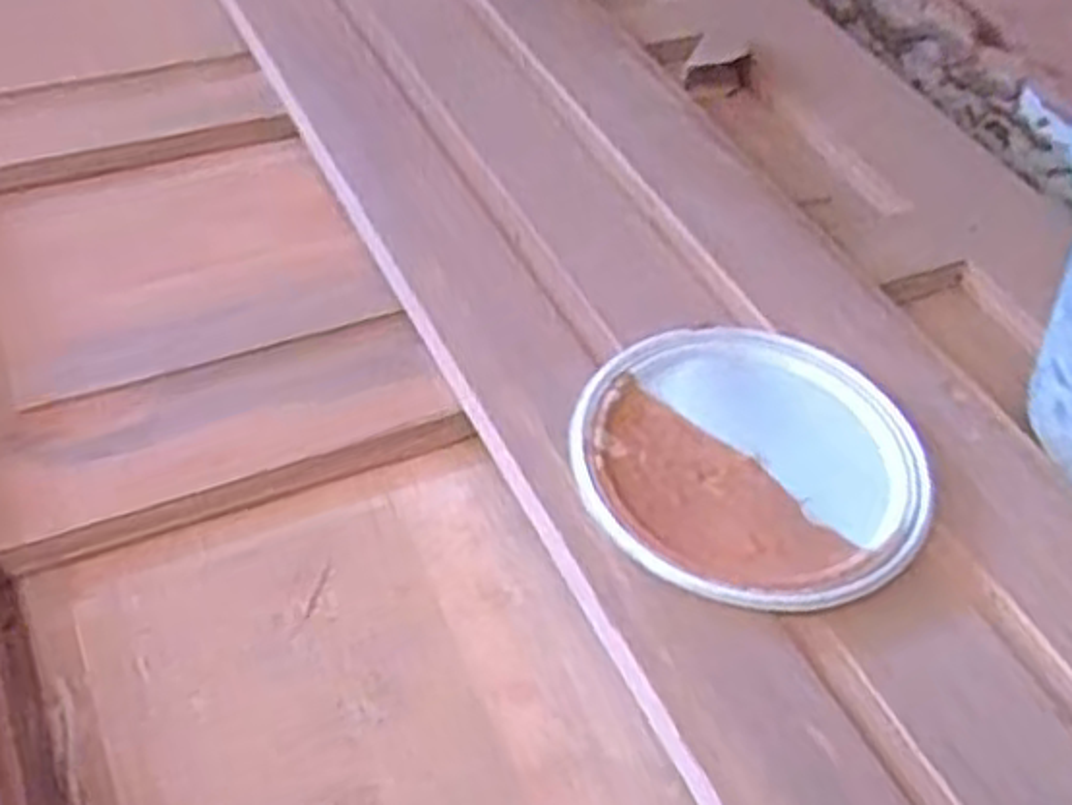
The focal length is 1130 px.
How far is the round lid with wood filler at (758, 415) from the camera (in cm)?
56.3
